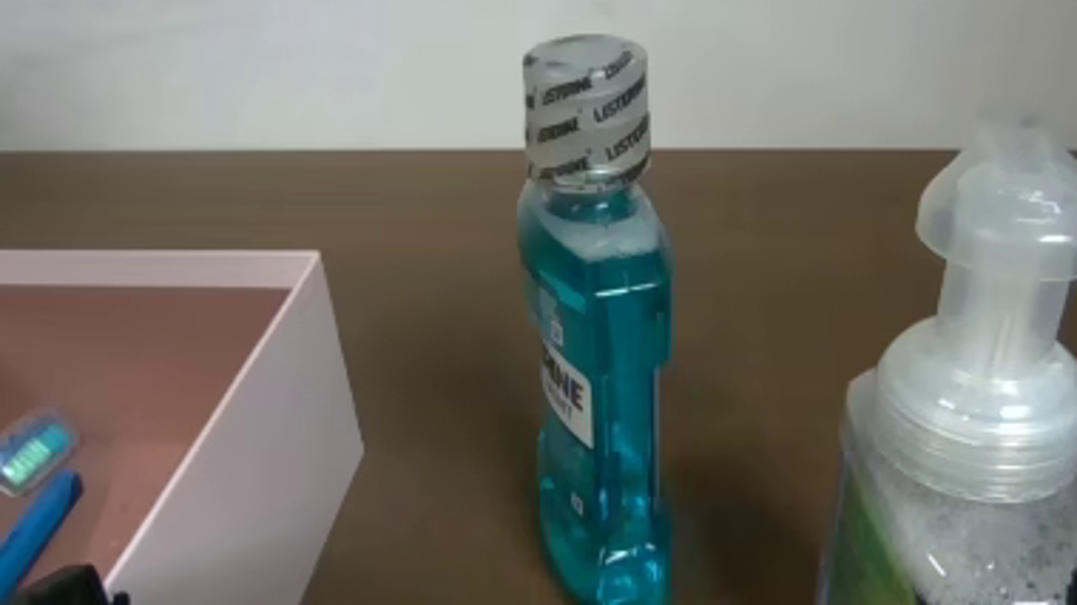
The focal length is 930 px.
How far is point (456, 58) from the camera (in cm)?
61.4
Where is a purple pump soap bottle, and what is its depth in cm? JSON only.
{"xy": [990, 538], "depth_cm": 17.7}
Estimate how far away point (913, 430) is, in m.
0.185
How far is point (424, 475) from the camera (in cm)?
35.8
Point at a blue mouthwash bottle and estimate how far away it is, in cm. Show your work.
Location: (592, 339)
Edge pixels: (538, 328), (669, 328)
Size in the image = 669 - 538 = 131 px
Physical size ~ 3.6 cm
Distance from the camera = focal length * physical size / size in the image = 930 * 3.6 / 131 = 25.6 cm
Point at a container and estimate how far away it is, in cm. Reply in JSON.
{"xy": [268, 453], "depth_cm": 28.0}
